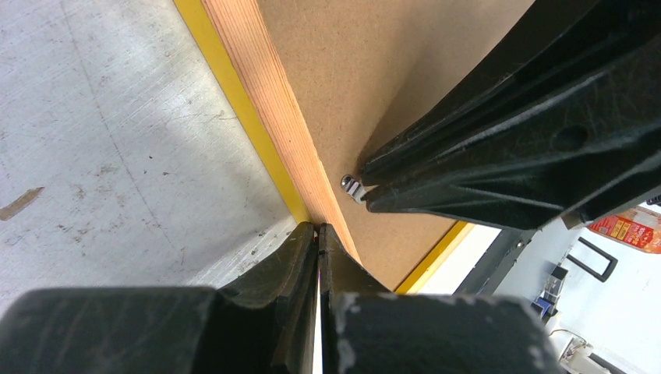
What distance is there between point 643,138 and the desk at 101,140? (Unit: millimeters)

Approximately 161 millimeters.

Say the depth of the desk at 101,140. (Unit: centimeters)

9.8 centimeters or so.

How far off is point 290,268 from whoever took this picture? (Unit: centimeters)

Its depth is about 9.1 centimeters.

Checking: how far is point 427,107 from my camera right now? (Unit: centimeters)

Roughly 17.9 centimeters.

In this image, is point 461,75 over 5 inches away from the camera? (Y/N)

Y.

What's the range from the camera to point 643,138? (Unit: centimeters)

It's about 10.1 centimeters away.

